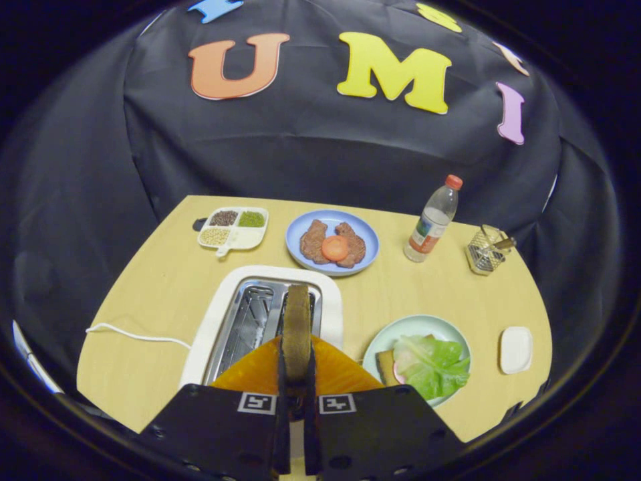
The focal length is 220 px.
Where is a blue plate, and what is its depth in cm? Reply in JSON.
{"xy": [331, 217], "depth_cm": 53.0}
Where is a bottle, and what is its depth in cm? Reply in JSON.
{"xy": [438, 212], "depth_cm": 35.2}
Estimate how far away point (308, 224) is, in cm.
50.4
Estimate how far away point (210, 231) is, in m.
0.462
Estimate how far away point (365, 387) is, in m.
0.072
